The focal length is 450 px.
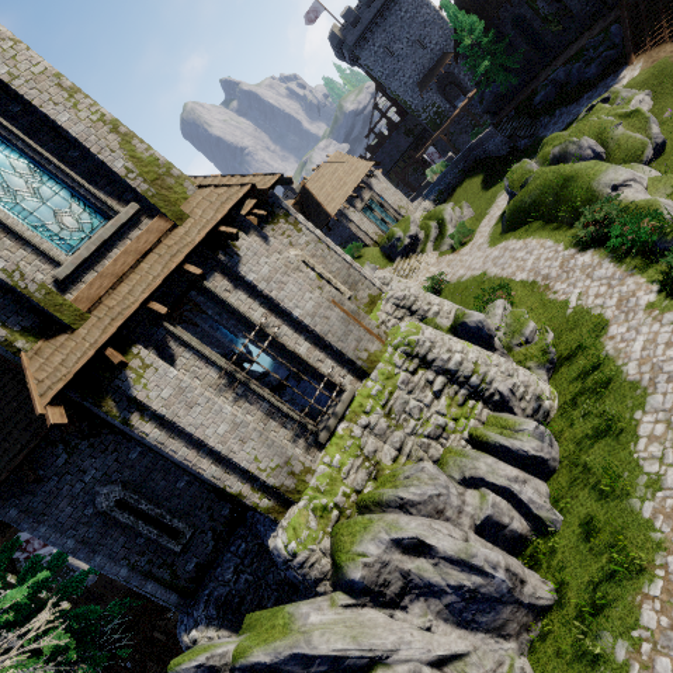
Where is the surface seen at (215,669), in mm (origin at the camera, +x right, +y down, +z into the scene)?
(-2309, 6467, 9003)

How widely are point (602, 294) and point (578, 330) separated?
1559 mm

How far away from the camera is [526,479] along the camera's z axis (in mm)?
11295

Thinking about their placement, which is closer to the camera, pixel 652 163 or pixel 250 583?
pixel 250 583

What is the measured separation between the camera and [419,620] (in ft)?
31.3

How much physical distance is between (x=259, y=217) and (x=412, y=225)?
18329 millimetres

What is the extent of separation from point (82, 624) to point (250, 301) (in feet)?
31.9

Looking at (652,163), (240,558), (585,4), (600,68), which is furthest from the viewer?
(585,4)

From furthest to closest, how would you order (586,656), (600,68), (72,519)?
(600,68) > (72,519) > (586,656)

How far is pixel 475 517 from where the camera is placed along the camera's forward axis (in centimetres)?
1076

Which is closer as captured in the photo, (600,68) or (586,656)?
(586,656)

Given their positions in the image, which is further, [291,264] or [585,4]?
[585,4]

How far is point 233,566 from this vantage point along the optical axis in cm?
1274

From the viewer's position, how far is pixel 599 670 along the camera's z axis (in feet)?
27.0

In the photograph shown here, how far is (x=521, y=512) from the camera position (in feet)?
36.4

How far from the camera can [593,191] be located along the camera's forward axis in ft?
58.3

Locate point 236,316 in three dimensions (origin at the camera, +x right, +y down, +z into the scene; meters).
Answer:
(-2.51, -0.51, 11.71)

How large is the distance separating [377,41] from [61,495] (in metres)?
58.6

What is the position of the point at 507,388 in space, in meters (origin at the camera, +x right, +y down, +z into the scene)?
(5.00, 1.50, 12.73)

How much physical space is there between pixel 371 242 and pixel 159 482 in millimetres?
26900

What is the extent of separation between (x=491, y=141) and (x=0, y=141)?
113 feet

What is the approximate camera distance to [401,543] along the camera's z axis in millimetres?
9694

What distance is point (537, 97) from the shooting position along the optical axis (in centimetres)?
3307
